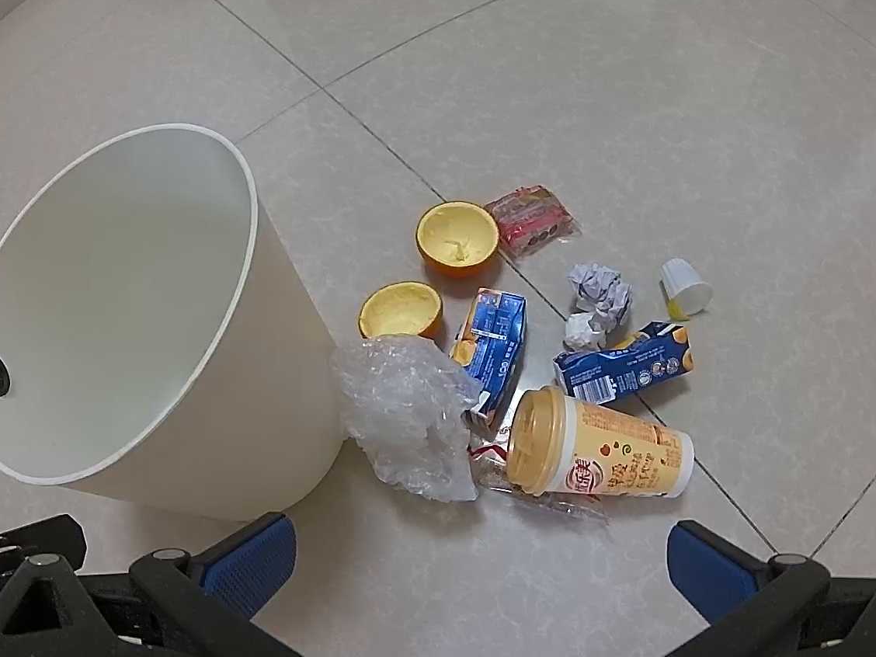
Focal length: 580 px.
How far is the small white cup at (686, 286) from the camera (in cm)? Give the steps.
Actual size ≈ 5.6 cm
Opposite edges: (679, 258), (694, 318)
Size in pixels = sqrt((694 - 679)^2 + (318 - 258)^2) = 62 px
Depth = focal length * actual size / size in pixels = 580 * 5.6 / 62 = 52.4 cm
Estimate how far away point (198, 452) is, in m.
0.274
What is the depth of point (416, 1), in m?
0.727
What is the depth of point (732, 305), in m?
0.517
